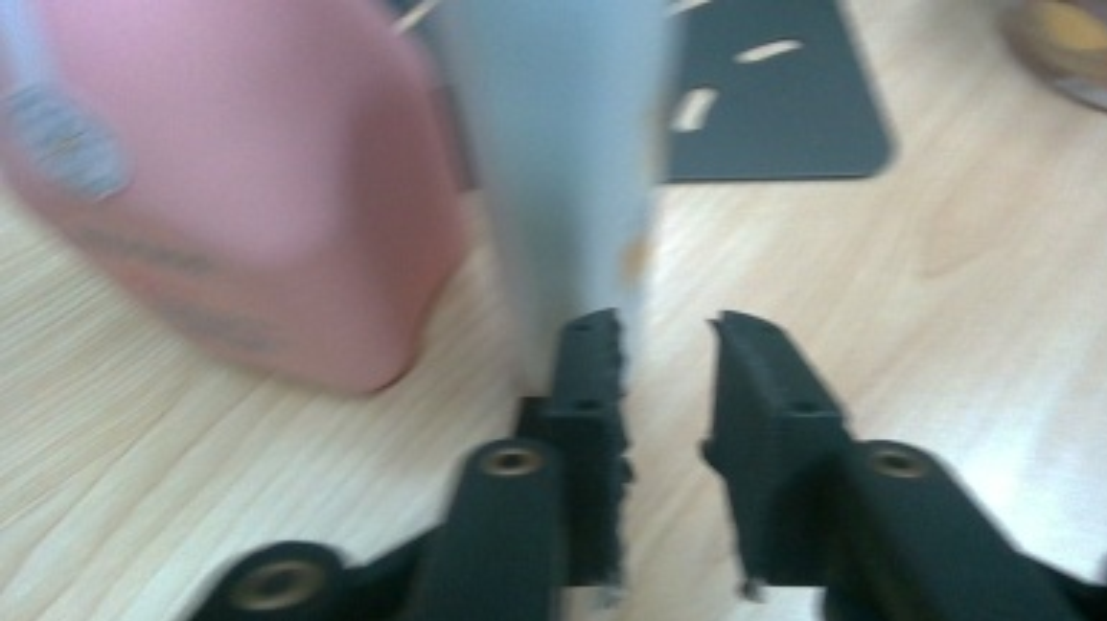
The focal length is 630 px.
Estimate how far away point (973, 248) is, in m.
0.19
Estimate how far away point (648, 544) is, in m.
0.15
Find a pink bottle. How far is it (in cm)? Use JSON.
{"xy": [225, 150], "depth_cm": 10.5}
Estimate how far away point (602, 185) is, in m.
0.11
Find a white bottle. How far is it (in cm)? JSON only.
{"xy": [562, 64], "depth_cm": 8.9}
